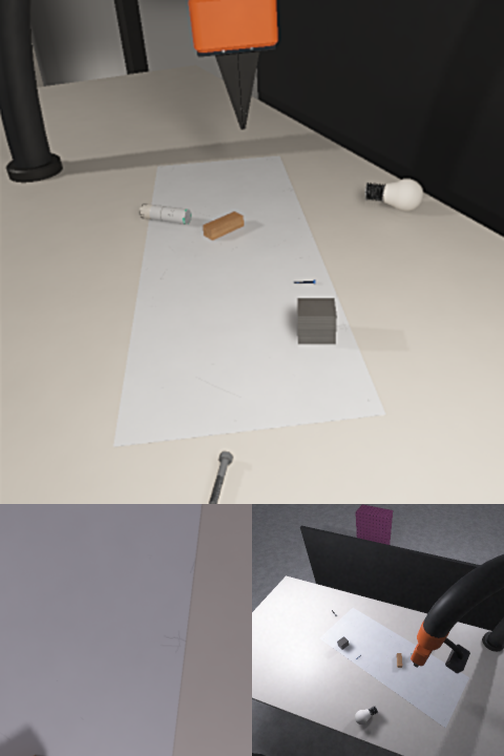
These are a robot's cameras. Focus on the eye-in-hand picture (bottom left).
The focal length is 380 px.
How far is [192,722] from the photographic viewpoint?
0.27m

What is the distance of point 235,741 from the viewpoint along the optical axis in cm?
27.6

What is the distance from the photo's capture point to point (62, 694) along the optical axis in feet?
0.82

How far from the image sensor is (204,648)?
0.26 metres

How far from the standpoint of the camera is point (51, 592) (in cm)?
23.9

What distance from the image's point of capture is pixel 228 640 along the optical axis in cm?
26.3

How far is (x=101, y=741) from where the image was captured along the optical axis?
0.856 feet

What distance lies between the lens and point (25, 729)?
9.89 inches

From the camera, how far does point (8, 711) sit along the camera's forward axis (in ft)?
0.81
